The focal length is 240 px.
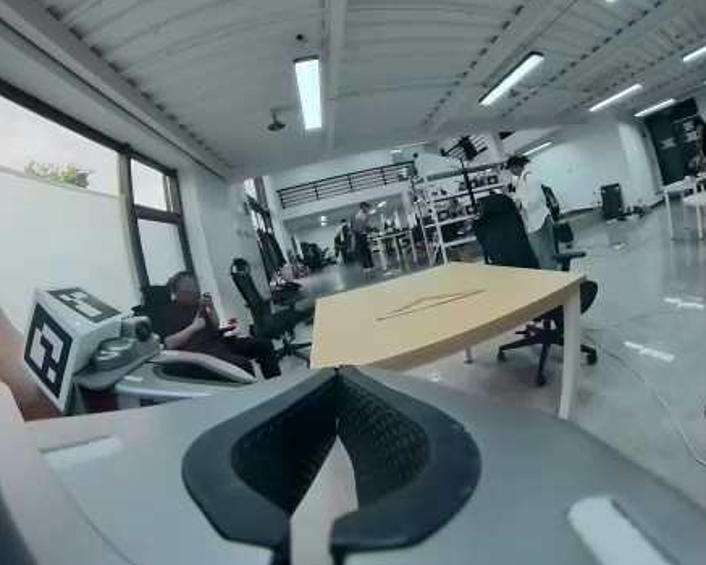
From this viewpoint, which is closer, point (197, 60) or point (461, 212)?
point (197, 60)

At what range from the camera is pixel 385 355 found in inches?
26.40

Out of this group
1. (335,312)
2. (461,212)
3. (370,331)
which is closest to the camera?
(370,331)

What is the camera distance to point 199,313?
1.709 m

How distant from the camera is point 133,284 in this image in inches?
71.70

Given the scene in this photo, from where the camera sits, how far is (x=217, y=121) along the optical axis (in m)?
2.346

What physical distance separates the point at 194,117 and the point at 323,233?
10.784 feet

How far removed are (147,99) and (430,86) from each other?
3.483 metres

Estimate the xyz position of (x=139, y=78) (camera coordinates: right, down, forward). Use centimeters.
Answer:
(-184.3, -169.9, 119.8)

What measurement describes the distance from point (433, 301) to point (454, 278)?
0.352 metres

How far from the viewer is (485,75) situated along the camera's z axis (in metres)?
2.201

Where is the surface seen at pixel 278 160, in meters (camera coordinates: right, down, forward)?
(-1.317, -2.148, 3.855)

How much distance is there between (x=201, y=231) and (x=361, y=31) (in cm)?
289.9

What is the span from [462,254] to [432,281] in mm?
3070

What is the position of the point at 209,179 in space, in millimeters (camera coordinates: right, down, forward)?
(-2161, -1495, 3089)

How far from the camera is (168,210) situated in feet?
8.391

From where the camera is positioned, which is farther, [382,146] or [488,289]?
[382,146]

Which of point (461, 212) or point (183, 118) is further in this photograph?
point (461, 212)

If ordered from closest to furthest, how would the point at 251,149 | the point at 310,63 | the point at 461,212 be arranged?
1. the point at 310,63
2. the point at 251,149
3. the point at 461,212

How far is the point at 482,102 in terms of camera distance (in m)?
2.697

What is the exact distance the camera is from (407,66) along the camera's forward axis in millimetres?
2195

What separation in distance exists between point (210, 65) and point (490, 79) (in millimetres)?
3468

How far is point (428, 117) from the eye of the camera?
3.696 meters
